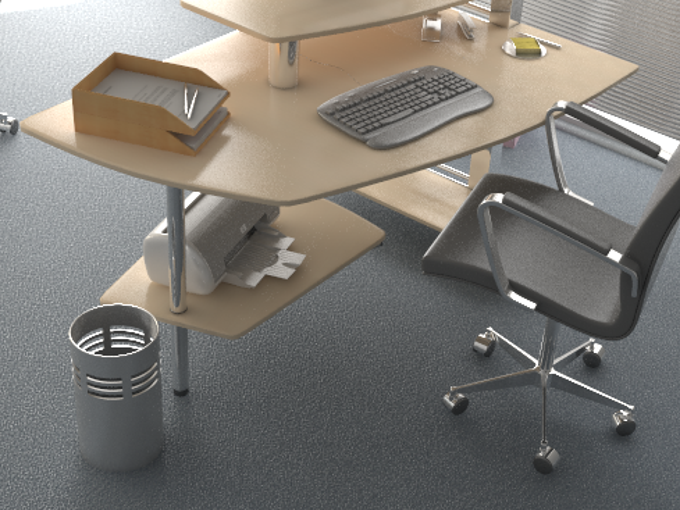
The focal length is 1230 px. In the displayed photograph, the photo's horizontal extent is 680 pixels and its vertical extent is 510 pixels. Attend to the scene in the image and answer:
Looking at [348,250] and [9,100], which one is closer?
[348,250]

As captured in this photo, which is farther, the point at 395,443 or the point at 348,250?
the point at 348,250

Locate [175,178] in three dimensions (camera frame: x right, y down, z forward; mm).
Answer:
(-376, -176, 2900)

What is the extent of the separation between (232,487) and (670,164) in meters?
1.34

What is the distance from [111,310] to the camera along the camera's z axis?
3.10m

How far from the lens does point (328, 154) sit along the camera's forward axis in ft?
9.94

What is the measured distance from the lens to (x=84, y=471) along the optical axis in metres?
3.13

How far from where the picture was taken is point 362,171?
9.76 feet

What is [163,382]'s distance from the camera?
11.2 ft

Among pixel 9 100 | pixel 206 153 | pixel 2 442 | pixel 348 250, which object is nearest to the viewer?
pixel 206 153

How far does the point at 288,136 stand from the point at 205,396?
2.54 ft

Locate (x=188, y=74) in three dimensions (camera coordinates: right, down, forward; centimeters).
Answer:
(-37, -45, 313)

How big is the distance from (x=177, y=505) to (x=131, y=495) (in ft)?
0.38

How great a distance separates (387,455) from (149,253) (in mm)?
811

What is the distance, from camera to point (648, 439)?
3308mm

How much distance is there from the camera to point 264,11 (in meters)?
3.33

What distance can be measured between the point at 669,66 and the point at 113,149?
2.33 m

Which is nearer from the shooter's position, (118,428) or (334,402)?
(118,428)

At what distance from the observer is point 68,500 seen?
9.99 feet

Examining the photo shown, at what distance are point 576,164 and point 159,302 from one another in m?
1.93

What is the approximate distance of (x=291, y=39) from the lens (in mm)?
3218

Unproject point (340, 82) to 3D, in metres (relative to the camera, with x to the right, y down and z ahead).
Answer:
(0.00, -0.47, 3.36)

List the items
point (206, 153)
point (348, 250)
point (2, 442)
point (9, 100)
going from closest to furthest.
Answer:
point (206, 153) → point (2, 442) → point (348, 250) → point (9, 100)
